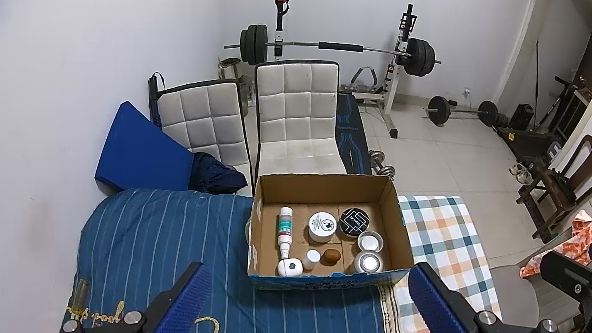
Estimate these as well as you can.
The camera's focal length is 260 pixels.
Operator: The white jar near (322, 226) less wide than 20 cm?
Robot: Yep
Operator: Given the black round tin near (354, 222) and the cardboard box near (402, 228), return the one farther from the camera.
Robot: The black round tin
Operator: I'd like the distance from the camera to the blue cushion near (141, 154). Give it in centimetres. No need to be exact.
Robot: Roughly 76 cm
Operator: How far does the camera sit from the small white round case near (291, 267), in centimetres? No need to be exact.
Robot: Roughly 56 cm
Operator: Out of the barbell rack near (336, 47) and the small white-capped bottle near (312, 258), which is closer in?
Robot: The small white-capped bottle
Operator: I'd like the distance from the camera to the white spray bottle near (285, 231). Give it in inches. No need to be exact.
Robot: Roughly 24 in
